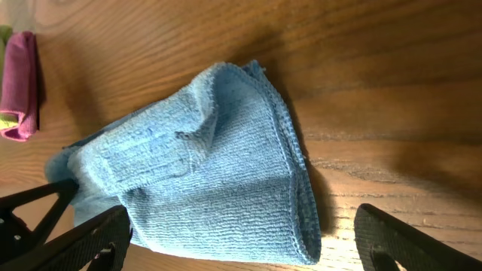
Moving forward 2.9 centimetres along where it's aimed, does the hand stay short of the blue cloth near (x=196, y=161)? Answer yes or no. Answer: Yes
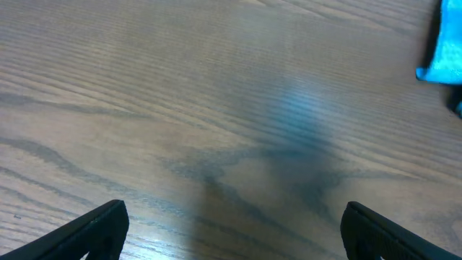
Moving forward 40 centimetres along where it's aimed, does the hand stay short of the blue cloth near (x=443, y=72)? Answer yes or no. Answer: No
